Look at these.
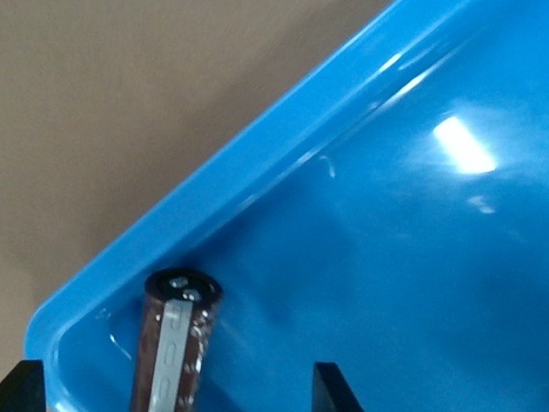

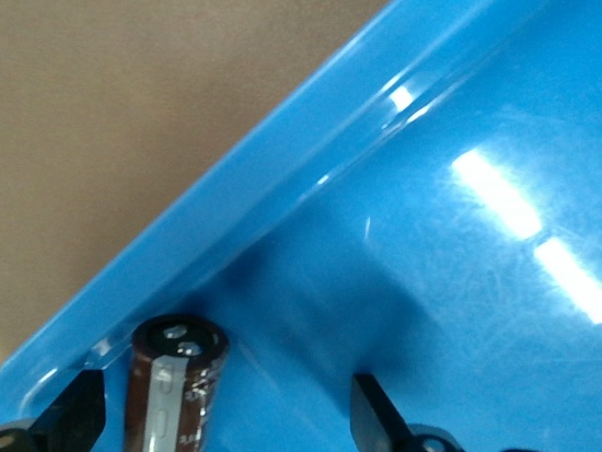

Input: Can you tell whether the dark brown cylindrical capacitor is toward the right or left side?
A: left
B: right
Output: A
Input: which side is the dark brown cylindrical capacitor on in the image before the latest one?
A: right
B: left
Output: B
